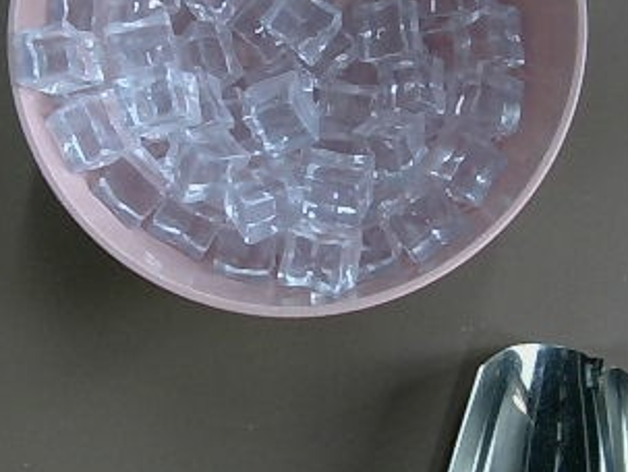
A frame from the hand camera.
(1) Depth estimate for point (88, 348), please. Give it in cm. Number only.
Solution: 41.9
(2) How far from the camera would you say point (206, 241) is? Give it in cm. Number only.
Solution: 35.4
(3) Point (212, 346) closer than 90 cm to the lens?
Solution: yes
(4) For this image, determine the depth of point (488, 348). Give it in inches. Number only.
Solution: 16.1
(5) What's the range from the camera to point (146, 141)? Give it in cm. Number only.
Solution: 35.2
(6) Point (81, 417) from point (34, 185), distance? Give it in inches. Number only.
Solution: 4.1
